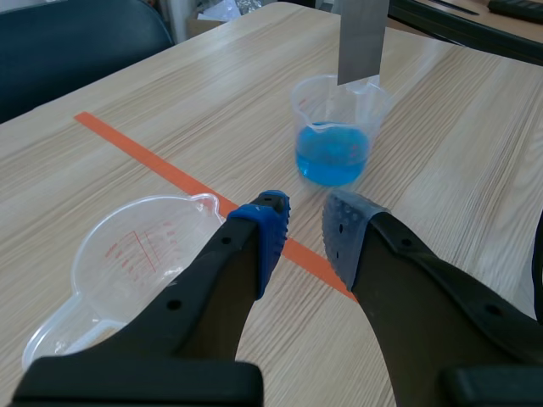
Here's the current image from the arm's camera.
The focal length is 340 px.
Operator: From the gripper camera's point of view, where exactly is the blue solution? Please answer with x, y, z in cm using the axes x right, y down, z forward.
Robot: (5.6, -5.2, 31.9)
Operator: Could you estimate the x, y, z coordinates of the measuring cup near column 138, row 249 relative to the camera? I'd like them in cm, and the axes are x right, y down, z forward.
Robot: (-9.6, 2.8, 23.5)
